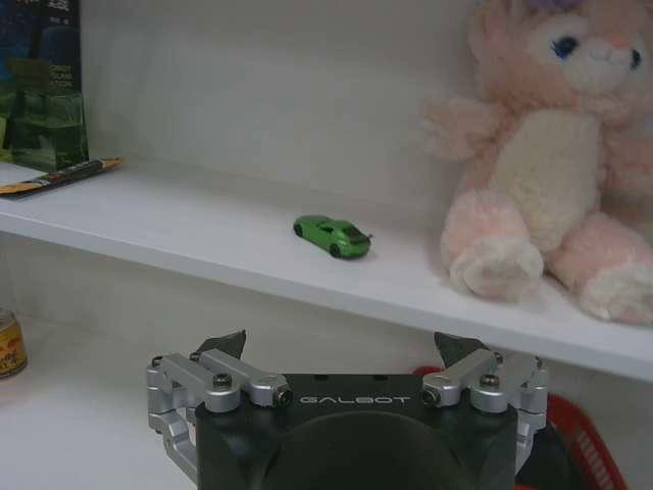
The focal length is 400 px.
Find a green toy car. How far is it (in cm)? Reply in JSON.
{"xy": [334, 234], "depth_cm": 37.9}
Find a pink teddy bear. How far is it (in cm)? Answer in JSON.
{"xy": [540, 175], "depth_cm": 36.1}
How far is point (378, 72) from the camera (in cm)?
50.4
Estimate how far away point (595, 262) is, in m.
0.33
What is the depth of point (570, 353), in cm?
29.4
